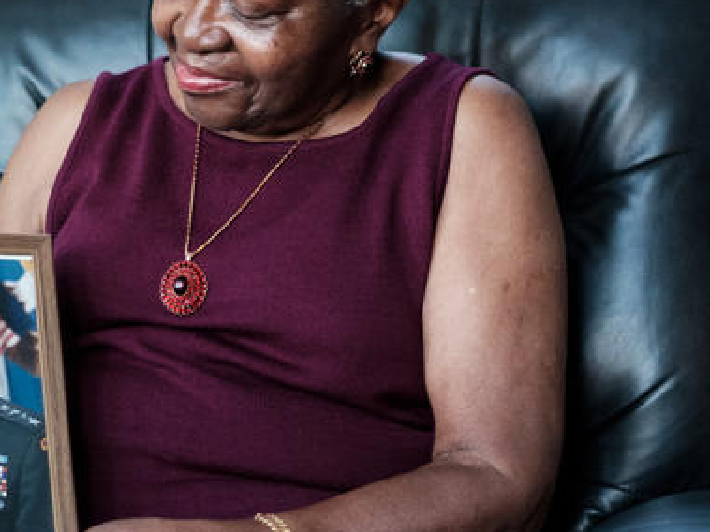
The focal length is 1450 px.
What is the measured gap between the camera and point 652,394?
5.02ft

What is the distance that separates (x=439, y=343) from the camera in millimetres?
1338

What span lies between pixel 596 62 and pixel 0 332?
74cm

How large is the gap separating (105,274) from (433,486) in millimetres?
394

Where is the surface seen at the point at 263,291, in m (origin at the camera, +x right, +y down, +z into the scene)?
(-0.09, 0.02, 1.37)

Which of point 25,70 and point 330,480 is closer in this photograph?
point 330,480

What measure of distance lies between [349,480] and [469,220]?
0.27 meters

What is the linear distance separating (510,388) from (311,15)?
388 millimetres

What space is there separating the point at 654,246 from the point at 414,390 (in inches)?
13.3

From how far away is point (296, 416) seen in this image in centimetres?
136

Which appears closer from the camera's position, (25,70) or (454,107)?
(454,107)

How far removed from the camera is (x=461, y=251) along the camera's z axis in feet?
4.44

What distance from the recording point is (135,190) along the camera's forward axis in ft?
4.76

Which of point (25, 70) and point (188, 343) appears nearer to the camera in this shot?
point (188, 343)

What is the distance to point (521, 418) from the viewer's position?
1.32m

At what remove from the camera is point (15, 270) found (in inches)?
50.0

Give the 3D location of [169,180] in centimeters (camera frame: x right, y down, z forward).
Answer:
(-19, -9, 146)

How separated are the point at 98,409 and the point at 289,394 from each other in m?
0.19

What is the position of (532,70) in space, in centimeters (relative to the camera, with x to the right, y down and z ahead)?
(20, -22, 164)

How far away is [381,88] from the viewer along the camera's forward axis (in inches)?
58.3

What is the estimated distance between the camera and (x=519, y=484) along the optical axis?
130cm
